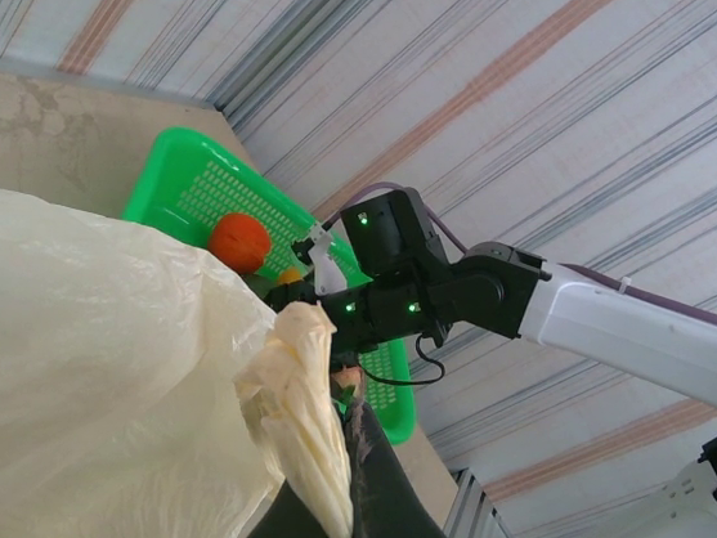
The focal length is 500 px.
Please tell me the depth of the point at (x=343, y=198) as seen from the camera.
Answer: 82.7 cm
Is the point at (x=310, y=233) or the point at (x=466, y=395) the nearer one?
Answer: the point at (x=310, y=233)
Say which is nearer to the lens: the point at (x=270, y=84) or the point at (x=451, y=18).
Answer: the point at (x=451, y=18)
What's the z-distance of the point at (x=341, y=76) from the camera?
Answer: 79.2 cm
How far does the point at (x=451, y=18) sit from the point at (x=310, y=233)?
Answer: 42.9 cm
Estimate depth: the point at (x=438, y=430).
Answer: 82.4 cm
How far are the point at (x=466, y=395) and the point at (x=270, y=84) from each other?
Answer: 60.2 cm
